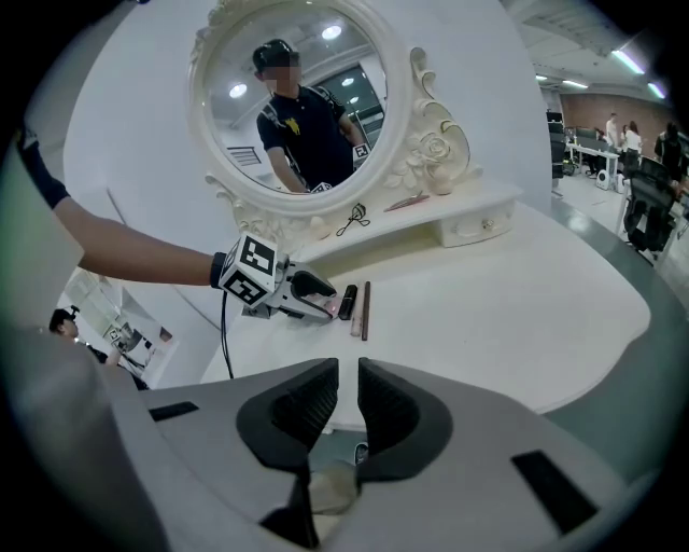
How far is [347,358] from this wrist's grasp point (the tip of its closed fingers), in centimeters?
14.6

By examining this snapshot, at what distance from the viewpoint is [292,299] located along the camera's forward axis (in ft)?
0.863

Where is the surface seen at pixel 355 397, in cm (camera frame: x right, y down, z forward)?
(0.9, 15.4, 18.1)

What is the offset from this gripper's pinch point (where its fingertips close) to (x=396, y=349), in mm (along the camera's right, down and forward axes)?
(73, 47, 103)

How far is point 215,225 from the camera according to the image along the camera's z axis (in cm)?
47.2

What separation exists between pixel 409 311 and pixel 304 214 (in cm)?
33.9

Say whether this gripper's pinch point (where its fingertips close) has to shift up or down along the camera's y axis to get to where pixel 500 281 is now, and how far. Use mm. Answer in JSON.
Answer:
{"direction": "up", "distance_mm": 46}

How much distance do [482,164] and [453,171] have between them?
8.8cm

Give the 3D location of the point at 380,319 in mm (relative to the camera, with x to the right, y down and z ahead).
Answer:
(53, 70, 263)

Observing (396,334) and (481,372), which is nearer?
(481,372)

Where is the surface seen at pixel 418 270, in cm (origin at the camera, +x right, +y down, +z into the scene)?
(13.8, -1.5, 30.8)

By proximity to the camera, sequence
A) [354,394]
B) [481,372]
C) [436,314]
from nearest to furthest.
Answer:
[481,372] → [354,394] → [436,314]

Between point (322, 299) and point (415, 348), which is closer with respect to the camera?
point (415, 348)

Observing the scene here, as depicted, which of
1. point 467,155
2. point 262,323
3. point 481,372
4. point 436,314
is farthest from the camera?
point 262,323

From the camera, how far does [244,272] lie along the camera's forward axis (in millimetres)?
188

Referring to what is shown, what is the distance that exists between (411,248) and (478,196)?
0.180m

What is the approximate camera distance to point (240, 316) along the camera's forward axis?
20.64 inches

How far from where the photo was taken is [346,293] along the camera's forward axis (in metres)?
0.324

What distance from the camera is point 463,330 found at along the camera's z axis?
0.602ft

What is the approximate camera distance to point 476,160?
0.271 m

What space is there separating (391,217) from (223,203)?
1.693 ft

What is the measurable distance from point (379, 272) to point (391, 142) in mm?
286

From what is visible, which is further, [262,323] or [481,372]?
[262,323]

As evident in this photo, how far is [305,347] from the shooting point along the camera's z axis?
28.8cm

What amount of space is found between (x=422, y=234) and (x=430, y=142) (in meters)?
0.215

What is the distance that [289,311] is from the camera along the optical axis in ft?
0.868

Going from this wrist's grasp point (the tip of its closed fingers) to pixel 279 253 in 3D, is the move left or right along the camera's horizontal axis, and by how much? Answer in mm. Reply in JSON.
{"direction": "left", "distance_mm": 118}
